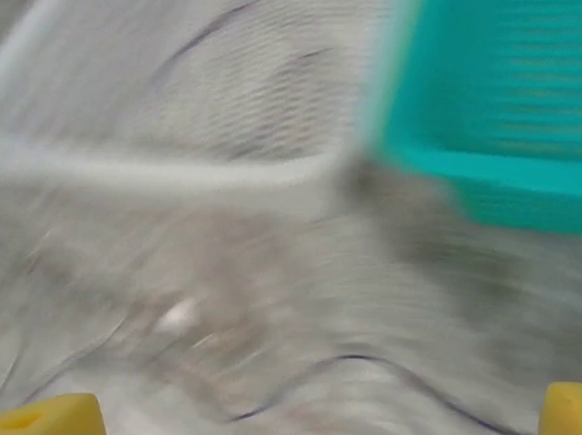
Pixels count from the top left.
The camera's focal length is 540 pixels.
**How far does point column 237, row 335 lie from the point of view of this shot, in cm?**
32.1 cm

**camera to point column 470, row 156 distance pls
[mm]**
218 mm

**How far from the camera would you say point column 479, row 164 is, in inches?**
8.5 in

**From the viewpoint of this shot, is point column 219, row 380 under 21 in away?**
Yes

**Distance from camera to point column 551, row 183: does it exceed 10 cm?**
Yes

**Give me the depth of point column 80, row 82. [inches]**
15.8 in

